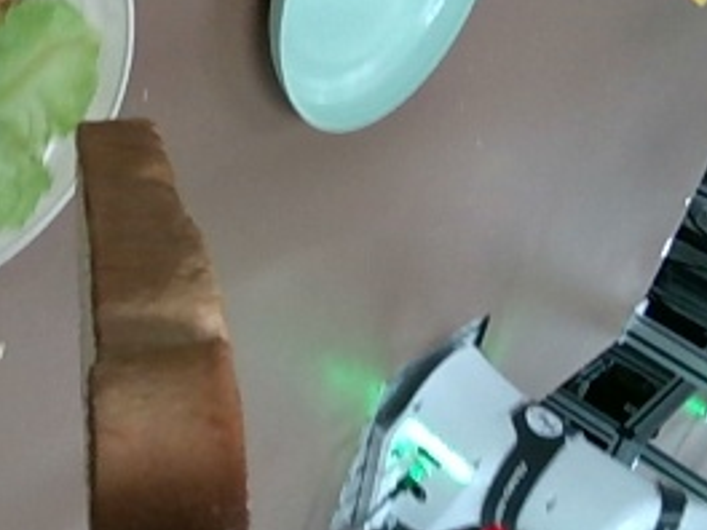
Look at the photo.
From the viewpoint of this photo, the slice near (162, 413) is 0.11 metres away.
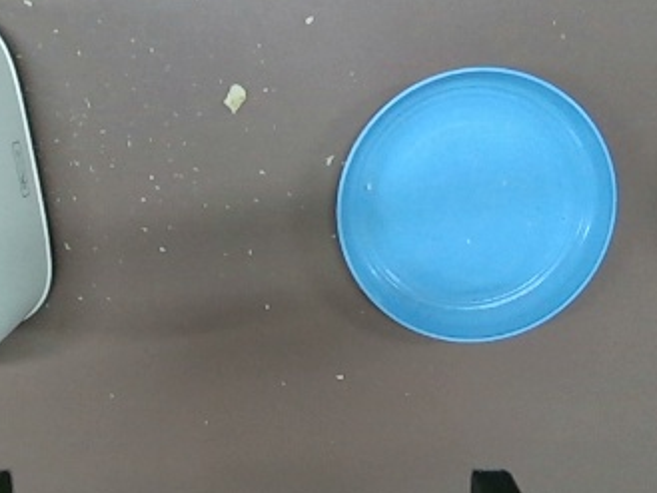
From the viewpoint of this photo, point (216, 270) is 0.58 metres away.
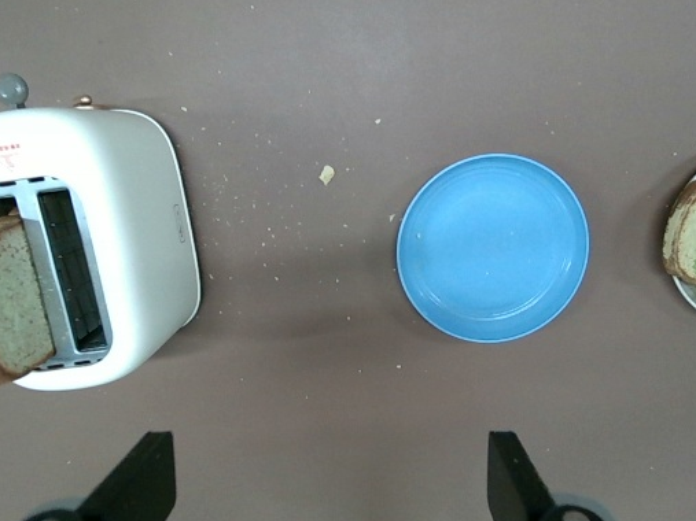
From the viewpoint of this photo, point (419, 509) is 0.64 metres away.
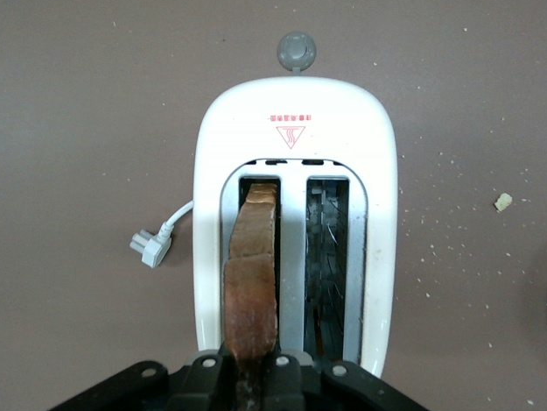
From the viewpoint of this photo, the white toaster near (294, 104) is 0.20 metres away.
